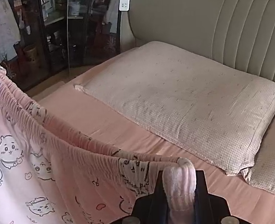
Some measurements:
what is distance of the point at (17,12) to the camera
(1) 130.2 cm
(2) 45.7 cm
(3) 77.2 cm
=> (1)
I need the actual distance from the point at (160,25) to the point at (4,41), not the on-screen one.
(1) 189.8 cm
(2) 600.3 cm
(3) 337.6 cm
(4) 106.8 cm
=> (4)
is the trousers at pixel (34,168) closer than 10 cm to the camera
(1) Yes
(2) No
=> (2)
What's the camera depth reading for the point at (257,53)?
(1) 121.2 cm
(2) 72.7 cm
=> (2)
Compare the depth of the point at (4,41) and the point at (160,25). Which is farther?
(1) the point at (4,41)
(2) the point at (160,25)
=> (1)
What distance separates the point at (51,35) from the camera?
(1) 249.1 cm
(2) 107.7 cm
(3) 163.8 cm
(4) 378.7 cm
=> (3)
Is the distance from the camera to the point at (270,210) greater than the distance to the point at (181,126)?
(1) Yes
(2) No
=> (2)
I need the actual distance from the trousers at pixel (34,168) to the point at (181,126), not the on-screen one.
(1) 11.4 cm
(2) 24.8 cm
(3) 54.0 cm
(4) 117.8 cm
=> (3)
